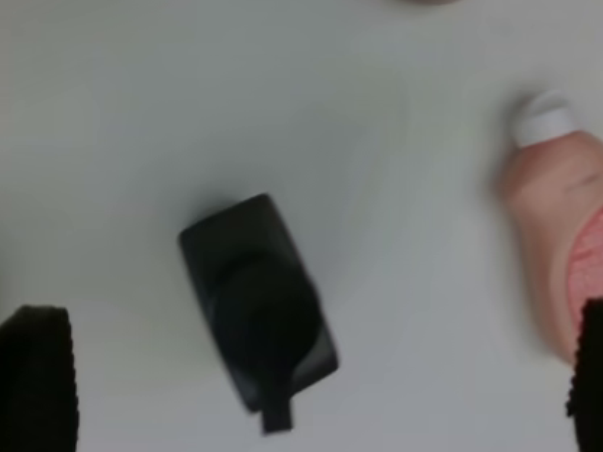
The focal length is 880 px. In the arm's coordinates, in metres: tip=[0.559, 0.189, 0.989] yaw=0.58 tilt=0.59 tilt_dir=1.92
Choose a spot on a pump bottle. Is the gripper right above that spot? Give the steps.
Pump bottle: pixel (258, 309)
Going straight down, the gripper lands at: (245, 303)
Gap right in the picture ≈ 0.003 m
Gap up in the picture ≈ -0.002 m
Picture right, in the arm's axes = (cos(yaw), sin(yaw)) = (cos(0.58), sin(0.58)) = (0.836, 0.548)
Picture up, in the arm's axes = (-sin(yaw), cos(yaw)) = (-0.548, 0.836)
Move = gap right * picture right + gap up * picture up = 0.003 * (0.836, 0.548) + (-0.002) * (-0.548, 0.836) = (0.004, 0.000) m
New position = tip + move = (0.559, 0.189) + (0.004, 0.000) = (0.563, 0.189) m
Length of the move = sqrt(0.004^2 + 0.000^2) = 0.004 m
Lined up (within 0.02 m)? 0.004 < 0.02, so yes
